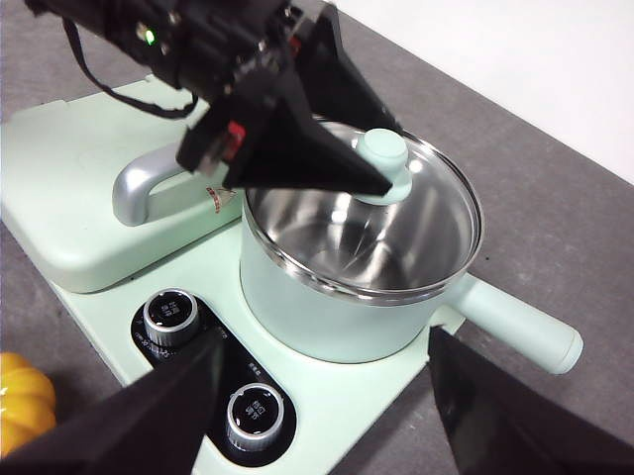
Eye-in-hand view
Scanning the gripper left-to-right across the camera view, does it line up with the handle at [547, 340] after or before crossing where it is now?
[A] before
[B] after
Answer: B
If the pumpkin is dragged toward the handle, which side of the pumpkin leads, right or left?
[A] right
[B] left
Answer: A
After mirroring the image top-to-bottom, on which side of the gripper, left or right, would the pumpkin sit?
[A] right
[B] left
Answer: B
